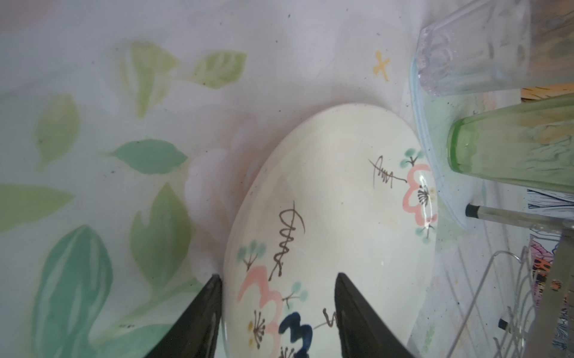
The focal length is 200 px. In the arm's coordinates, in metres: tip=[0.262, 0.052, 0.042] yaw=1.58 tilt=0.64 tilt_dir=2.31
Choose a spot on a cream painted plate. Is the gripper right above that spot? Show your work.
Cream painted plate: at (337, 210)
Going straight down, the gripper lands at: (261, 269)
Gap right in the image ≈ 0.062 m
Gap up in the image ≈ 0.022 m
Image right, in the arm's axes = (cos(yaw), sin(yaw)) = (cos(1.58), sin(1.58)) = (-0.009, 1.000)
Image up, in the arm's axes = (-sin(yaw), cos(yaw)) = (-1.000, -0.009)
Move = gap right · image right + gap up · image up = 0.062 · (-0.009, 1.000) + 0.022 · (-1.000, -0.009) = (-0.023, 0.062) m
Target = tip + move = (0.262, 0.052) + (-0.023, 0.062) = (0.239, 0.114) m
Distance to move = √((-0.023)² + 0.062²) = 0.066 m
Lined up (within 0.02 m)? 0.066 ≥ 0.02, so no
